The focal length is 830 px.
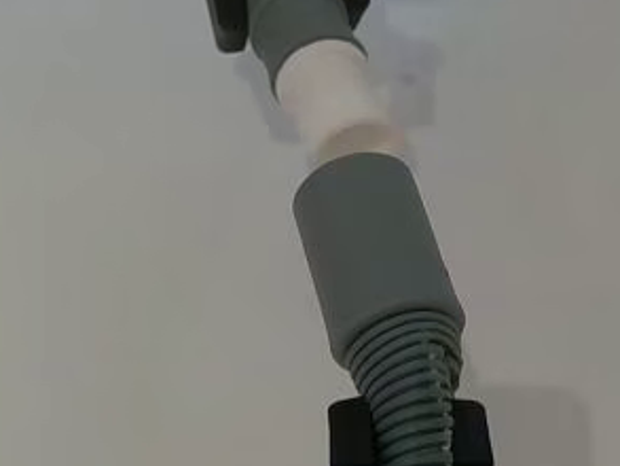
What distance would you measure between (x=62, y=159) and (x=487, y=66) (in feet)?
0.74

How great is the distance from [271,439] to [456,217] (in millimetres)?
140

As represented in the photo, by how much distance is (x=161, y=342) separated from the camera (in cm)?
34.1

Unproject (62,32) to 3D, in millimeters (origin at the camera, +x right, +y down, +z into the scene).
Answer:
(-129, -104, 461)

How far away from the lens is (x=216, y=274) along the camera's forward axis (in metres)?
0.36

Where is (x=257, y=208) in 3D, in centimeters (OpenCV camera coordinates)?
(-2.3, -1.0, 38.3)

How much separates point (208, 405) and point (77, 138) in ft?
0.52

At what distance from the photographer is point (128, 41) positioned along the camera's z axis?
45.6 cm

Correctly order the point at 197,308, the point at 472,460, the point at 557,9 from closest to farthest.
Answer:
the point at 472,460 < the point at 197,308 < the point at 557,9

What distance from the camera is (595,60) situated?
0.46 m

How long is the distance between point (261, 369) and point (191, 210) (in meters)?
0.09

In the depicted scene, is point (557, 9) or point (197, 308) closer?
point (197, 308)

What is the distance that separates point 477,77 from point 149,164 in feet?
0.58

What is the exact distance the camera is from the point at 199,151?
0.41 meters

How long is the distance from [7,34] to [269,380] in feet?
0.82

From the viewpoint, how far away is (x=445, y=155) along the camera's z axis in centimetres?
41.1

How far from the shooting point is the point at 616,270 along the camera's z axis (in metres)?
0.37

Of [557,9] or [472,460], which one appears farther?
[557,9]

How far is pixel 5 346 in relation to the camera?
1.111ft

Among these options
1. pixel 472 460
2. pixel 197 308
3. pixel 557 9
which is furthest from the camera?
pixel 557 9

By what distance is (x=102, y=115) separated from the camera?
0.42 m

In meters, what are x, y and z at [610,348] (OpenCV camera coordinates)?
(0.128, 0.049, 0.343)
